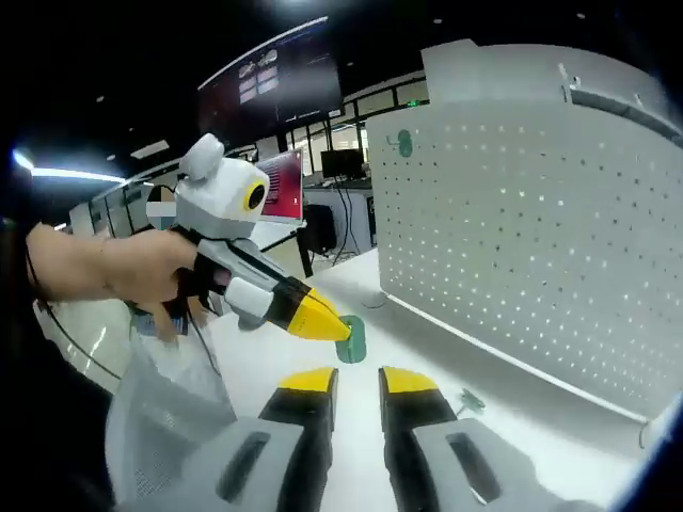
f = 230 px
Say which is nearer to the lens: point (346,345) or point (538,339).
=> point (346,345)
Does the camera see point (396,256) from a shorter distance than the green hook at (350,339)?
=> no
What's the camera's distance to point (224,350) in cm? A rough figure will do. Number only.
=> 38
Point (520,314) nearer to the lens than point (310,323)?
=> no
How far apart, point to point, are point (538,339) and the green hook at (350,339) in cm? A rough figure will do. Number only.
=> 28
